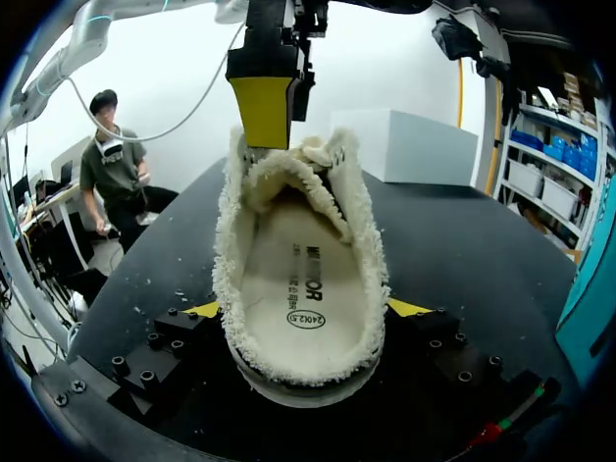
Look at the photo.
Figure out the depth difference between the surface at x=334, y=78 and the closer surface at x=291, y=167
around 110.1 centimetres
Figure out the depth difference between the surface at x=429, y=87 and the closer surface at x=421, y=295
around 112.8 centimetres
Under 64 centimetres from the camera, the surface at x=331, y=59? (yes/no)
no
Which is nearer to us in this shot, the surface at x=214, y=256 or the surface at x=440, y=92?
the surface at x=214, y=256
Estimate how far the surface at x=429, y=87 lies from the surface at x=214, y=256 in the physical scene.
around 203.0 centimetres
